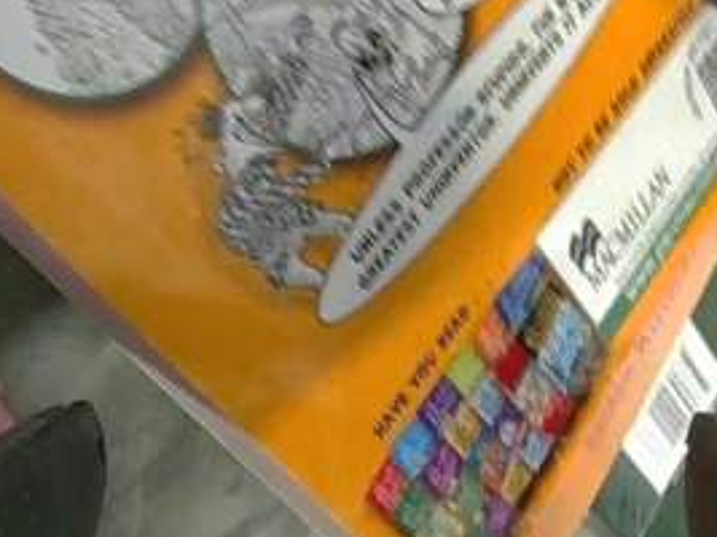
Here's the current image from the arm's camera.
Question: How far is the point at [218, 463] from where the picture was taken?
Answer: The camera is separated from the point at [218, 463] by 21.2 centimeters.

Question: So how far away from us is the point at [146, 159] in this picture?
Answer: The point at [146, 159] appears at a camera distance of 14.8 centimeters.

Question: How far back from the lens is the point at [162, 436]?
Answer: From the lens, the point at [162, 436] is about 20.3 centimeters away.

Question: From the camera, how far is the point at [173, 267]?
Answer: The distance between the lens and the point at [173, 267] is 15.1 centimeters.

